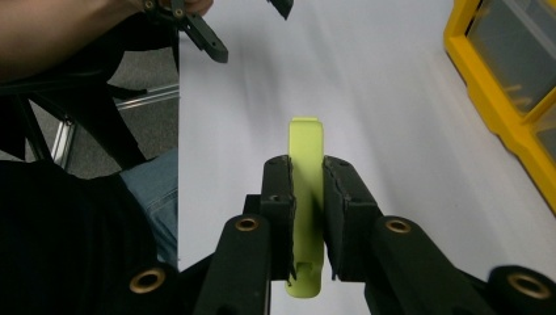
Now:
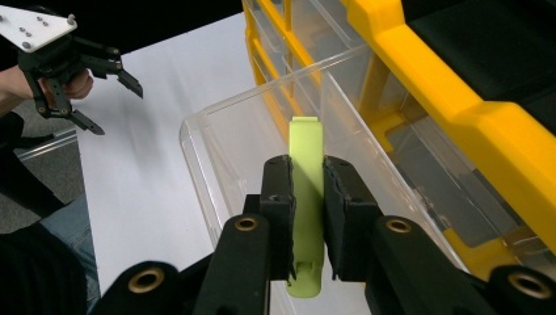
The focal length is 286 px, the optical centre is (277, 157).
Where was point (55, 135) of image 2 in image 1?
[148, 91]
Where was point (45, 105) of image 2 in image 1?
[154, 1]
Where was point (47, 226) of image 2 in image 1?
[127, 180]
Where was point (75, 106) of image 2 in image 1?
[182, 41]
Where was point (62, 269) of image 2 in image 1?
[133, 240]
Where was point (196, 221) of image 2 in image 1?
hidden
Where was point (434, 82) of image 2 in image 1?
out of view
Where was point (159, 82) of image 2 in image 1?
[289, 22]
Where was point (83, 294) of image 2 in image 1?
hidden
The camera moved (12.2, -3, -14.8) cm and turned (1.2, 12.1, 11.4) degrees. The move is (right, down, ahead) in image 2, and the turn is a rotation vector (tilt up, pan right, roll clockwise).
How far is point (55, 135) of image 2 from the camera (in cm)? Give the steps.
Match in image 1: (148, 91)
Lens distortion: small
Corrected for the turn = (148, 91) rotated by (-1.2, -12.1, -11.4) degrees = (55, 126)
Shift in y = 126 - 135 = -9 px, too small to triangulate
Depth ≈ 127.9 cm
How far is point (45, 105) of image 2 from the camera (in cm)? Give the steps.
Match in image 1: (154, 1)
Lens distortion: small
Corrected for the turn = (154, 1) rotated by (-1.2, -12.1, -11.4) degrees = (43, 25)
Shift in y = 25 - 105 = -80 px
Pixels from centre = 25 - 157 = -132 px
Depth = (focal length · move down - pixels from centre · move ahead) / shift = (286 · (-3) - (-132) · (-14.8)) / (-80) = (-858 - 1953.6) / (-80) = -2811.6 / (-80) = 35.1 cm
